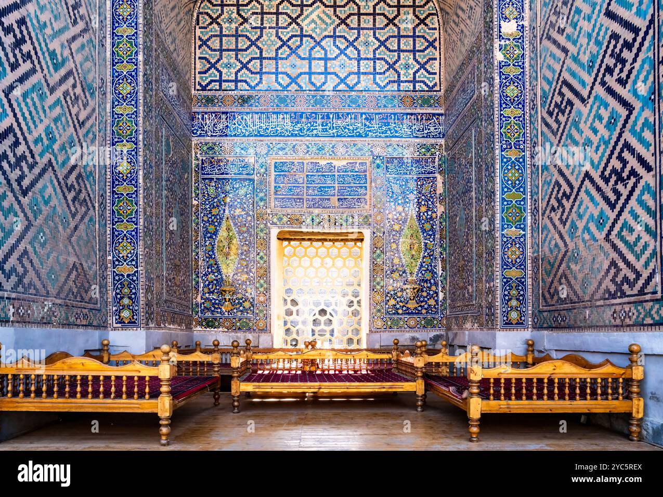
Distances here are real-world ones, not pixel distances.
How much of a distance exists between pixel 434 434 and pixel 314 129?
5271mm

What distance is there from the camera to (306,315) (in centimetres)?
887

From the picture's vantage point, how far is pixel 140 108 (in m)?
6.35

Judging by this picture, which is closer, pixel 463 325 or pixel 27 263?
pixel 27 263

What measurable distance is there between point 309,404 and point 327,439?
1887mm

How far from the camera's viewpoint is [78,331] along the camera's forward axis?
539 cm

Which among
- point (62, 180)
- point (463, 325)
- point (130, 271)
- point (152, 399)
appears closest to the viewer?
point (152, 399)

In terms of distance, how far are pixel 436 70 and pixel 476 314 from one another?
3.81 m

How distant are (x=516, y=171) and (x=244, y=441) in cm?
387

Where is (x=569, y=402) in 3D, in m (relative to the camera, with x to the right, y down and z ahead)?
(1.64, 1.06, 4.18)

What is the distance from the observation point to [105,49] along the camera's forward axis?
6341 mm

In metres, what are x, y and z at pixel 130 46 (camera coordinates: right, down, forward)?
(-2.13, -2.14, 6.41)

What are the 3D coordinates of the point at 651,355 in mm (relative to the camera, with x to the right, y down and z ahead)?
(2123, 710, 4038)

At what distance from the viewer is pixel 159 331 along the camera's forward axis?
6.67 meters

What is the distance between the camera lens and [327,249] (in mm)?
9000

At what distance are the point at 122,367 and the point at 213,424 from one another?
1.12m

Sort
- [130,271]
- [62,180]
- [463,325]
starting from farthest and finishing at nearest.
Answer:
[463,325], [130,271], [62,180]

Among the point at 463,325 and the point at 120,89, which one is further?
the point at 463,325

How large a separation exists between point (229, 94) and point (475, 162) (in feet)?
12.3

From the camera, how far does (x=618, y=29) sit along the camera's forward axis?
14.7 ft

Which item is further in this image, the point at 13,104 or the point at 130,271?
the point at 130,271

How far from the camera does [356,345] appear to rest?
881 centimetres

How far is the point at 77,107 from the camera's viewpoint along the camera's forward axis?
556 cm
